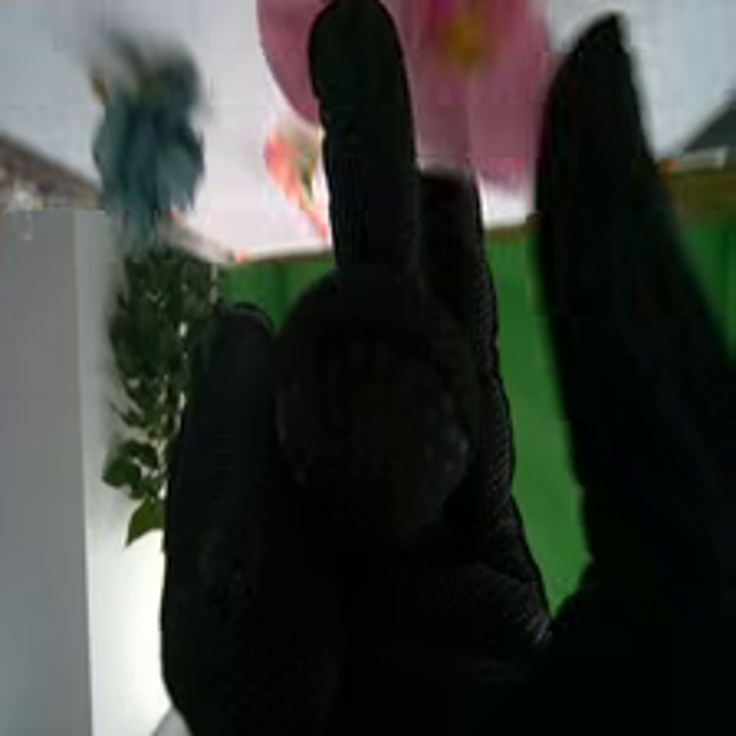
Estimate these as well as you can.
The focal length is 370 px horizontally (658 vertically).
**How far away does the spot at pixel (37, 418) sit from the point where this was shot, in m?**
About 2.23 meters.

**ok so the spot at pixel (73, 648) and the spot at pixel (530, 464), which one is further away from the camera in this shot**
The spot at pixel (73, 648).

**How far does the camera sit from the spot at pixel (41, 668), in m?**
About 2.21 meters.

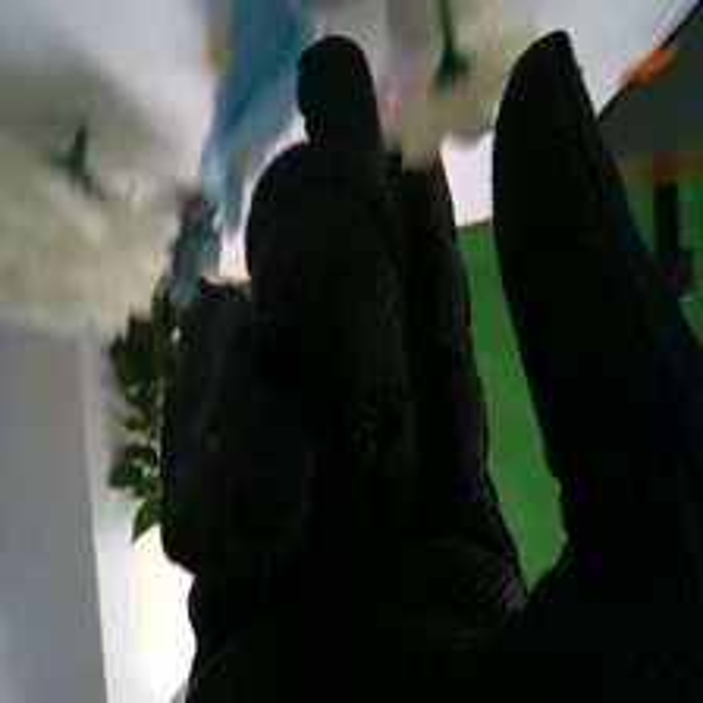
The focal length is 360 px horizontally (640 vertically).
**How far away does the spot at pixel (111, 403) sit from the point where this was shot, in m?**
About 2.51 meters.

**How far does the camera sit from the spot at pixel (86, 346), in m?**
About 2.39 meters.

